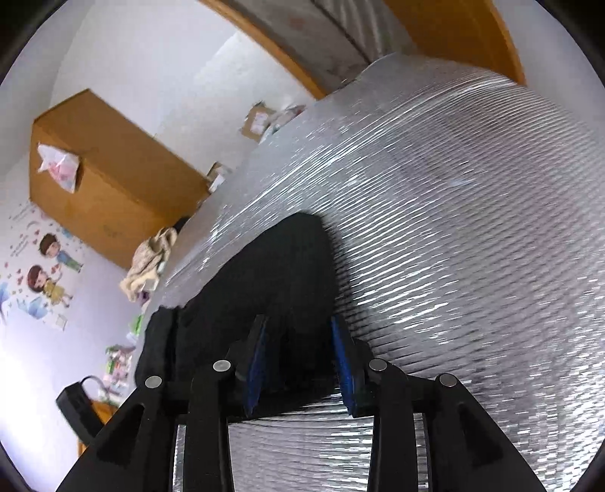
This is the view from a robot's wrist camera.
**Question:** How far would I have to move to get from the surface at <132, 339> to the surface at <324, 165> in a straight line?
**Answer:** About 170.4 centimetres

**Question:** Depth to the surface at <381, 264>, please.
**Answer:** About 14.2 centimetres

**Question:** Looking at this photo, what's the depth of the surface at <105, 316>?
**Answer:** About 124.6 centimetres

**Question:** What's the depth to the surface at <397, 300>?
**Answer:** About 12.3 centimetres

**Question:** Say whether the surface at <179, 101> sits closer to the lens than the surface at <132, 339> does.
**Answer:** Yes

**Question:** Which one is less deep in the scene, the surface at <324, 165> or the surface at <466, 101>?
**Answer:** The surface at <466, 101>

**Question:** The surface at <179, 101> from the surface at <466, 101>, distance?
**Answer:** About 158.2 centimetres

**Question:** How far do you reckon the surface at <397, 300> is from the surface at <381, 264>?
**Answer:** About 2.8 centimetres

